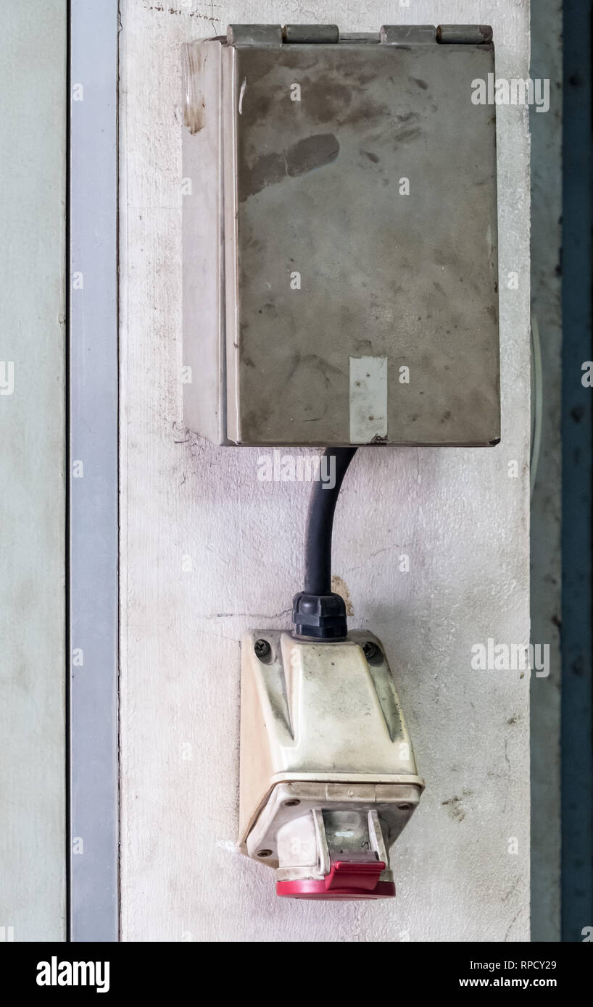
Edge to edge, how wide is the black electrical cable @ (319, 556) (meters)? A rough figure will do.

Looks like 0.02 m.

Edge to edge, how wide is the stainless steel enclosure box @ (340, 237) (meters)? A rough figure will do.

Looks like 0.21 m.

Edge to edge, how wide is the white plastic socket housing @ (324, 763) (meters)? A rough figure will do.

Looks like 0.13 m.

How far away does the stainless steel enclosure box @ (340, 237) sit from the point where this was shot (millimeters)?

Maybe 922 mm.

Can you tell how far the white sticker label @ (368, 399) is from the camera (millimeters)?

I'd say 929 mm.

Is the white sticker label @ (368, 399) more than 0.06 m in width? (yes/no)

no

